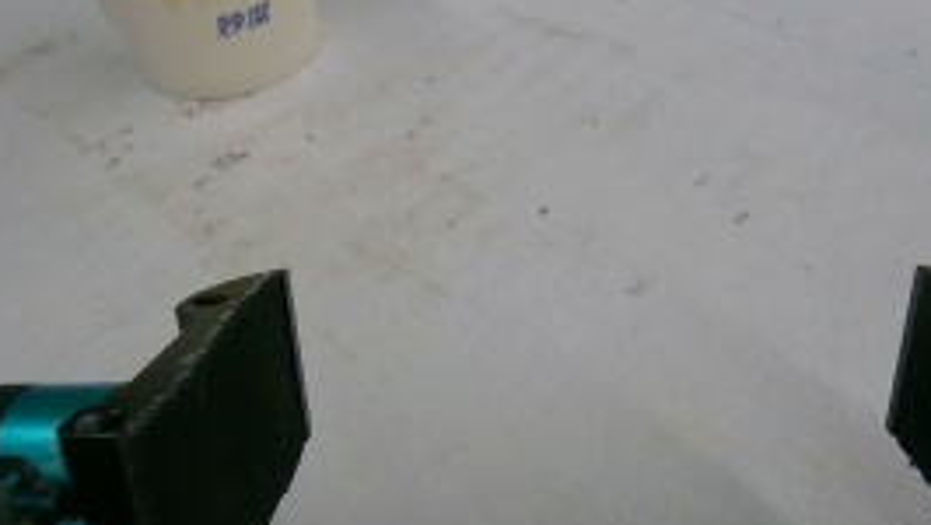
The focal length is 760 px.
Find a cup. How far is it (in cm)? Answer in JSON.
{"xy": [208, 1], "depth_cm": 18.9}
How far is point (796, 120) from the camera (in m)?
0.19
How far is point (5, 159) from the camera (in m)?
0.20
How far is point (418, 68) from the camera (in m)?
0.22
